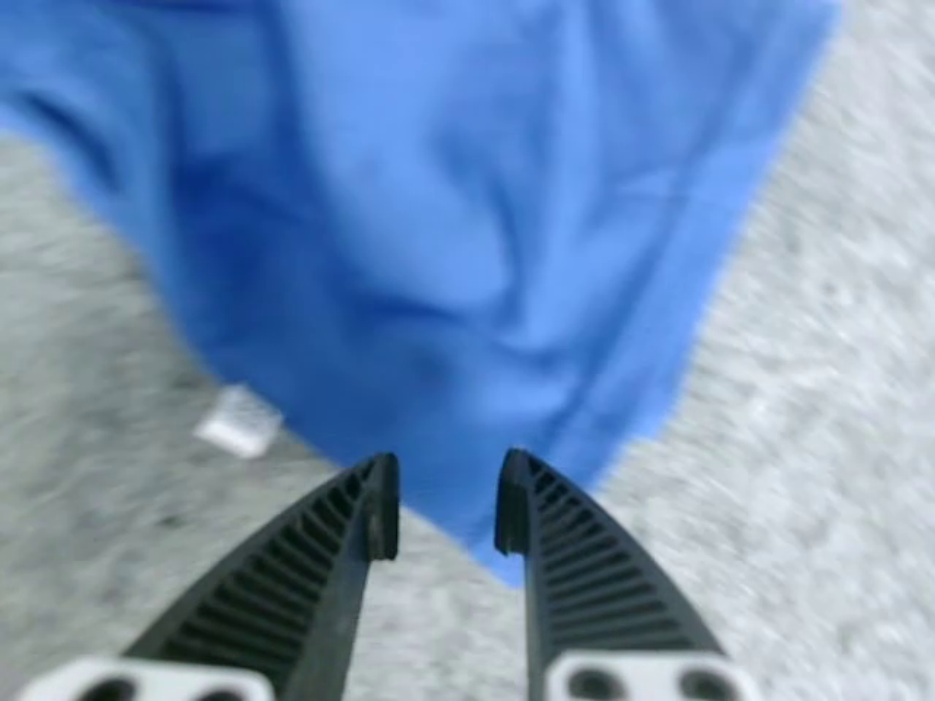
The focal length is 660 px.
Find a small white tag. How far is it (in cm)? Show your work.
Pixel: (238, 422)
Endpoints: (212, 406), (270, 446)
Span in pixels = sqrt((270 - 212)**2 + (446 - 406)**2) = 70 px
Real span ~ 1.8 cm
Depth = focal length * real span / span in pixels = 660 * 1.8 / 70 = 17.0 cm
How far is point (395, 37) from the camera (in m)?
0.180
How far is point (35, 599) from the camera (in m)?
0.163
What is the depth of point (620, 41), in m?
0.185
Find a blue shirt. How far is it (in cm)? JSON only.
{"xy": [437, 219], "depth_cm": 17.4}
